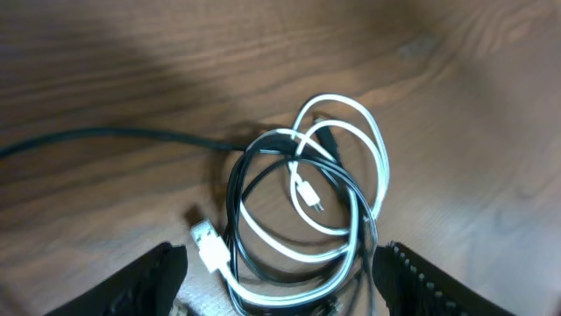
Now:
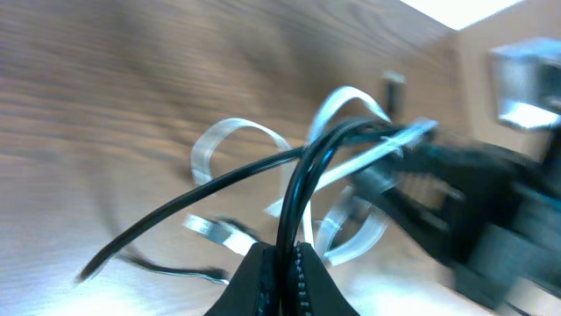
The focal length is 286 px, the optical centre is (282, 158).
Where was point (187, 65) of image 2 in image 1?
[108, 36]
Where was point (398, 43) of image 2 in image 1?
out of view
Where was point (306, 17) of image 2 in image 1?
out of view
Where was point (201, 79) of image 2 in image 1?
[147, 54]
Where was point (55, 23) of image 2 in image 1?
out of view
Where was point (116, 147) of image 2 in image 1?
[26, 258]
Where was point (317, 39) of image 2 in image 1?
out of view
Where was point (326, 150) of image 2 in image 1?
moved
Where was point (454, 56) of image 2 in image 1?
out of view
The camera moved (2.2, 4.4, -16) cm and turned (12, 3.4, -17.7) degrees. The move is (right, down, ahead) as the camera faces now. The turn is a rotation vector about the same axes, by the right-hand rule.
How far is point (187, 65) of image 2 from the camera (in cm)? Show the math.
Match in image 1: (108, 36)
Lens distortion: small
Corrected for the turn = (108, 36) rotated by (-12, -3.4, 17.7) degrees = (134, 52)
Parallax in x = 134 - 187 = -53 px
Pixels from centre = 134 - 282 = -148 px
Depth = (focal length * move right - pixels from centre * move ahead) / parallax = (286 * 2.2 - (-148) * (-16)) / (-53) = (629.2 - 2368) / (-53) = -1738.8 / (-53) = 32.8 cm
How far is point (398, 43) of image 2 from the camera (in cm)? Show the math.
Match in image 1: out of view, so can't triangulate
Depth by eye ~ 61.6 cm
